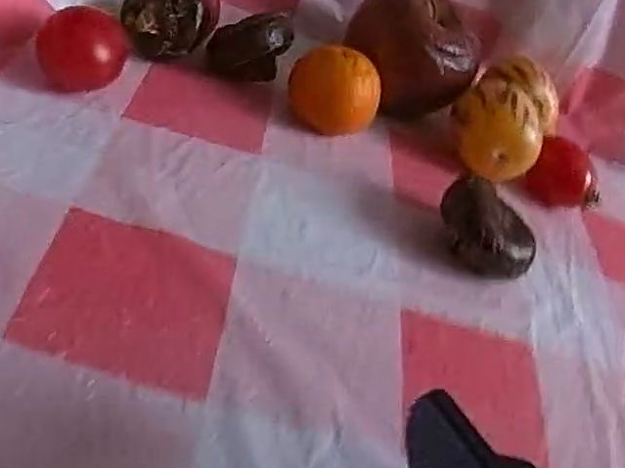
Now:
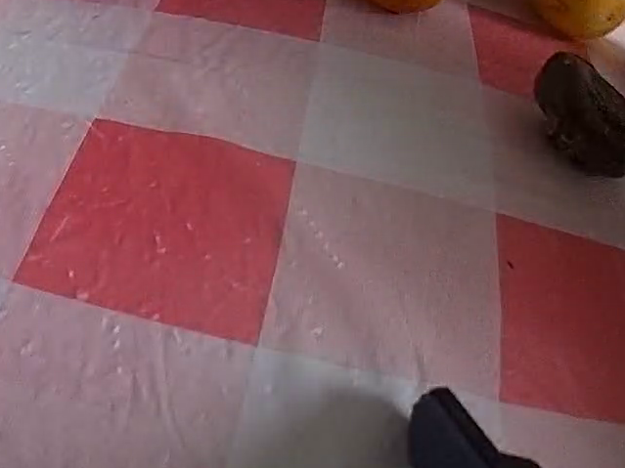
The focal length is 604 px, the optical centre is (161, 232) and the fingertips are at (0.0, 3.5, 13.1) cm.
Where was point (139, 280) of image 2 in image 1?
[109, 344]
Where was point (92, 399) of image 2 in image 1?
[71, 437]
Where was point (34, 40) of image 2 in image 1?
[16, 130]
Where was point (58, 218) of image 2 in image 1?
[40, 288]
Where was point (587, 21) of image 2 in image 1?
[494, 158]
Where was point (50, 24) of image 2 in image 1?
[30, 118]
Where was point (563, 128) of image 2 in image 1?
[463, 239]
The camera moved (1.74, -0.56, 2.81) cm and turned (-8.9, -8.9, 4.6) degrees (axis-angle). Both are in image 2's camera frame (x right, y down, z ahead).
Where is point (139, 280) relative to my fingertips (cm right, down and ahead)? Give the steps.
Same point in image 1: (109, 344)
Lens distortion: small
Without the rotation = (109, 344) rotated by (8.9, 8.9, -4.6) degrees = (208, 249)
Parallax in x = 208 - 139 = 69 px
Pixels from centre = 208 - 161 = 47 px
Depth = (focal length × move right - pixels from centre × move ahead) / parallax = (604 × 1.74 - 47 × 2.81) / 69 = (1050.96 - 132.07) / 69 = 918.89 / 69 = 13.3 cm
Right of the camera = (x - centre x) × depth / focal length = (139 - 161) × 13.3 / 604 = -0.5 cm
Down from the camera = (y - centre y) × depth / focal length = (280 - 232) × 13.3 / 604 = 1.1 cm
From the fingertips = (right, down, depth) - fingertips = (-0.5, 1.1, 13.3) - (0.0, 3.5, 13.1) = (-0.5, -2.4, 0.2) cm
Between the fingers? no
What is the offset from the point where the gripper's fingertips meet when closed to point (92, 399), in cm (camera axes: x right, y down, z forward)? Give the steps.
Same point in image 1: (71, 437)
Lens distortion: small
Without the rotation = (71, 437) rotated by (8.9, 8.9, -4.6) degrees = (179, 338)
Parallax in x = 179 - 92 = 87 px
Pixels from centre = 179 - 161 = 18 px
Depth = (focal length × move right - pixels from centre × move ahead) / parallax = (604 × 1.74 - 18 × 2.81) / 87 = (1050.96 - 50.58) / 87 = 1000.38 / 87 = 11.5 cm
Right of the camera = (x - centre x) × depth / focal length = (92 - 161) × 11.5 / 604 = -1.3 cm
Down from the camera = (y - centre y) × depth / focal length = (399 - 232) × 11.5 / 604 = 3.2 cm
From the fingertips = (right, down, depth) - fingertips = (-1.3, 3.2, 11.5) - (0.0, 3.5, 13.1) = (-1.3, -0.3, -1.6) cm
Between the fingers? yes
